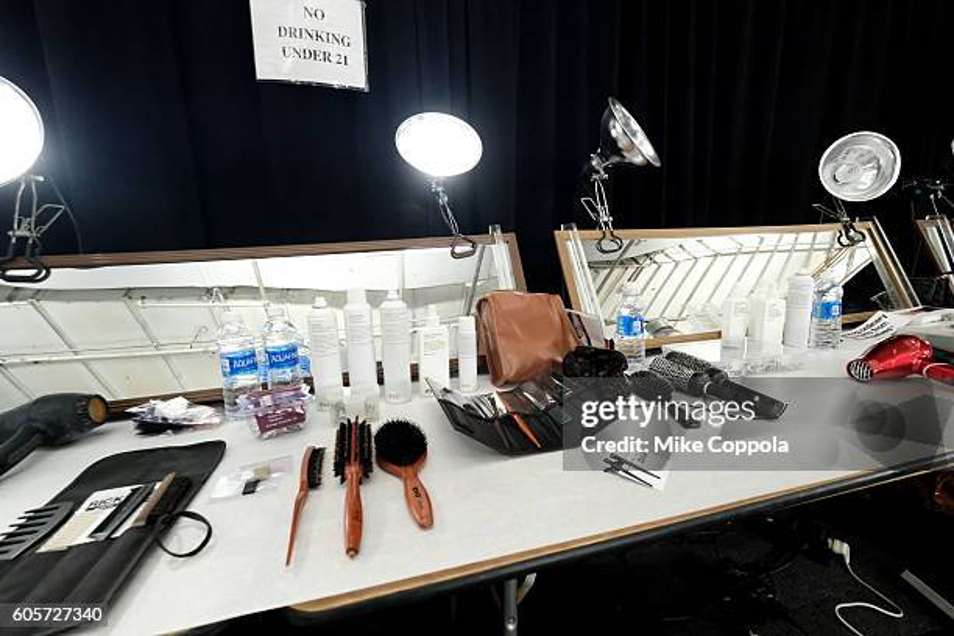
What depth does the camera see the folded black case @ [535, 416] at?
I'd estimate 89.7 centimetres.
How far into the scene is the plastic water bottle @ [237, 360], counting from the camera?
The camera is 93.7 centimetres from the plastic water bottle @ [237, 360].
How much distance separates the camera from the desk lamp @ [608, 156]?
The camera is 127.7 centimetres from the desk lamp @ [608, 156].
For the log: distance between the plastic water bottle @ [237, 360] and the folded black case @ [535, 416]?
I'd say 54.3 centimetres.
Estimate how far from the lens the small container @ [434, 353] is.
The depth is 102.3 centimetres.
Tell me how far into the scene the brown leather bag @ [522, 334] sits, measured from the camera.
I'd estimate 108.7 centimetres.
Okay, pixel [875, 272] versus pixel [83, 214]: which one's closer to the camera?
Going with pixel [83, 214].
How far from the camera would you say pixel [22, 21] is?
About 102.2 centimetres.
